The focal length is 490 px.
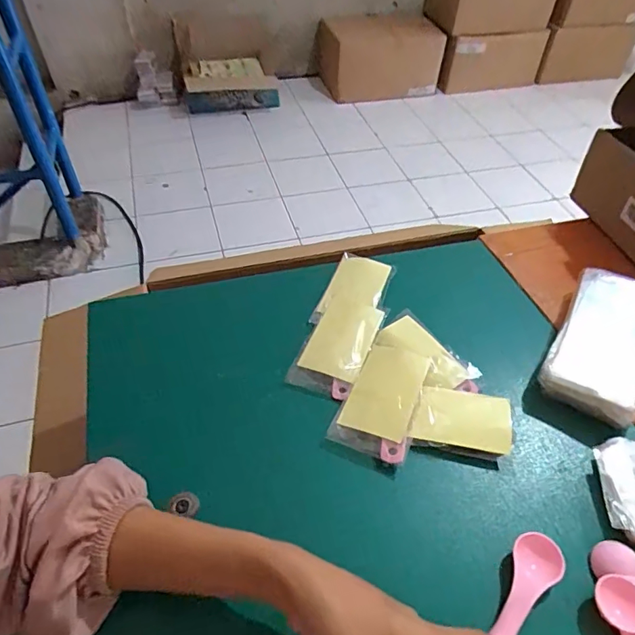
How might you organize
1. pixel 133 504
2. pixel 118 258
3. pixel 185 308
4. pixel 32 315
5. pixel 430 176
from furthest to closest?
pixel 430 176, pixel 118 258, pixel 32 315, pixel 185 308, pixel 133 504

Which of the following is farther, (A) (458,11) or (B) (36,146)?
(A) (458,11)

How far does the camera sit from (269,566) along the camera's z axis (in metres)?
0.275

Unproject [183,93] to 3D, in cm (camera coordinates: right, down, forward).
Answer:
(-69.0, -115.6, 261.8)

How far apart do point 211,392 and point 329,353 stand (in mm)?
117

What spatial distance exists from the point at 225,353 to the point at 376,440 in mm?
170

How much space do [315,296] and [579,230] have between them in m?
0.390

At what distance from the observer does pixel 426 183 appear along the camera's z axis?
226.6 cm

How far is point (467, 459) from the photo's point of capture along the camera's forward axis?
410 mm

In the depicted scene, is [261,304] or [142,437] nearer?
[142,437]

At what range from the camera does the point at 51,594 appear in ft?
0.933

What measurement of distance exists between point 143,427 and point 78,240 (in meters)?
1.582

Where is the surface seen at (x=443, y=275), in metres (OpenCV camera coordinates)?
(0.149, -0.049, 0.566)

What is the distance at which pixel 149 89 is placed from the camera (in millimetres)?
2592

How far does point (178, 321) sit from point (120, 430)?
127mm

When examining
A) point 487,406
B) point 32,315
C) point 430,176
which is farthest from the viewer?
point 430,176

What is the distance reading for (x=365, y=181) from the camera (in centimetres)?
222.2

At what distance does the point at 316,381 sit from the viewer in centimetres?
46.2

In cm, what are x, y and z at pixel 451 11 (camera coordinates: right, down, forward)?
(65.2, -147.1, 241.0)

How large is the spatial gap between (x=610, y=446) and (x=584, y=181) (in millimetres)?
418

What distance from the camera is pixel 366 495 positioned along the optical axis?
40.0cm

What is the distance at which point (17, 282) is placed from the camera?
1.681 m

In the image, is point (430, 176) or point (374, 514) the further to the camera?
point (430, 176)
